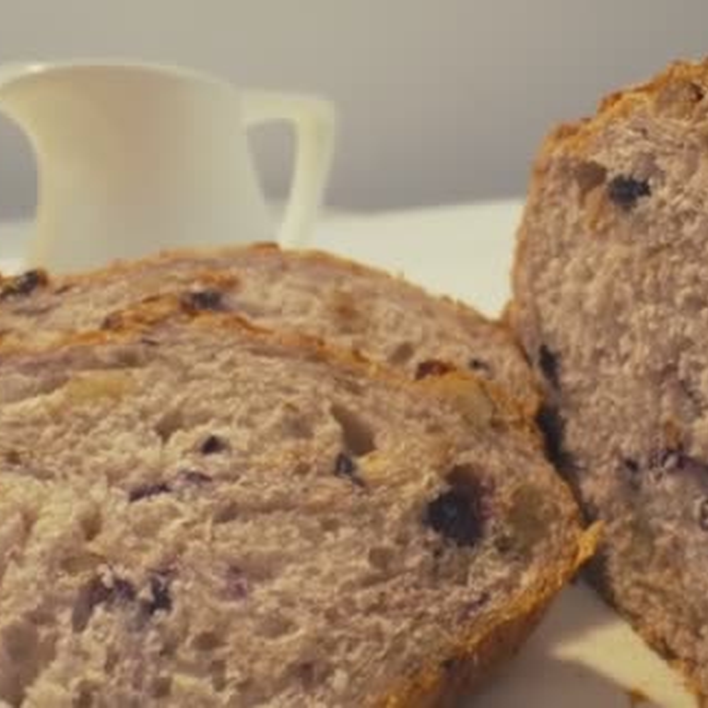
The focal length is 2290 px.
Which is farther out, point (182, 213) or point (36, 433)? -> point (182, 213)
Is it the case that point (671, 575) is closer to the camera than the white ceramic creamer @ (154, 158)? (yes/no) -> yes
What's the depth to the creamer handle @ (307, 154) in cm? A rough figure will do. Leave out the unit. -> 72
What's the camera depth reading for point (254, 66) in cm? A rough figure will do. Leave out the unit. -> 92
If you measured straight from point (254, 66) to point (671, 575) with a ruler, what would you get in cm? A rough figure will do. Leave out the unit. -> 46
